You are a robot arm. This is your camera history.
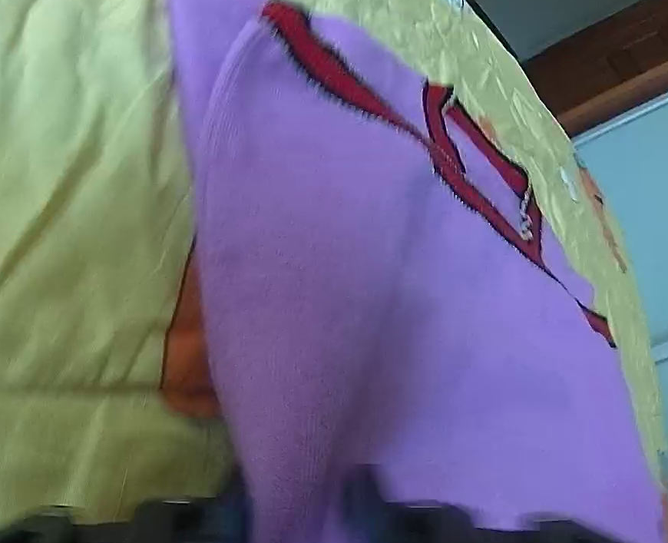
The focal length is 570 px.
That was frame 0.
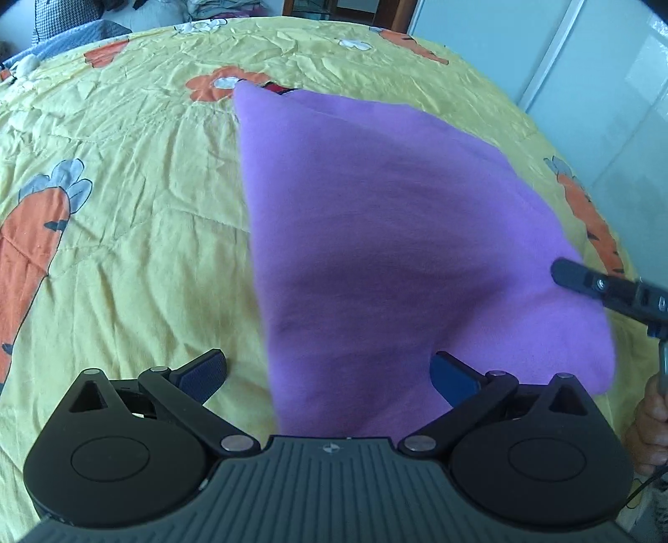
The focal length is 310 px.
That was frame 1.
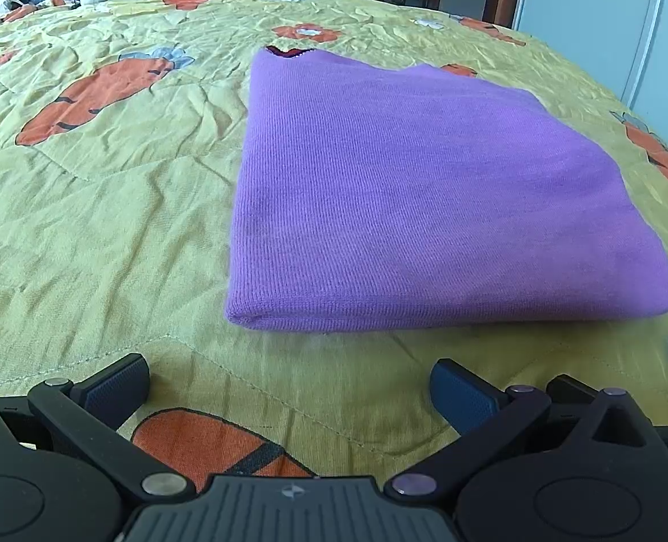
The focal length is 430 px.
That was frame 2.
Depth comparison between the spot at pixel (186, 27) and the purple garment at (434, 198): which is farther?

spot at pixel (186, 27)

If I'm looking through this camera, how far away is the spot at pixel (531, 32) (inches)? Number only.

48.4

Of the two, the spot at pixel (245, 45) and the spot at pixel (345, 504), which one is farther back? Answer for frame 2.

spot at pixel (245, 45)

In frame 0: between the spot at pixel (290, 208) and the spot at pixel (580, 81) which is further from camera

spot at pixel (580, 81)

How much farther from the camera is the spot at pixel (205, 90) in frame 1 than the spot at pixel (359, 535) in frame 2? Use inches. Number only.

8.5

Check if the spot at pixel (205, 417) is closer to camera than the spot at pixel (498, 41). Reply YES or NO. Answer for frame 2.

YES

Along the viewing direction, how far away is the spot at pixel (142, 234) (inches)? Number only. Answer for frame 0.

6.4

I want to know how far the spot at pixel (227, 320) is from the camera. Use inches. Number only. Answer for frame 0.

6.6

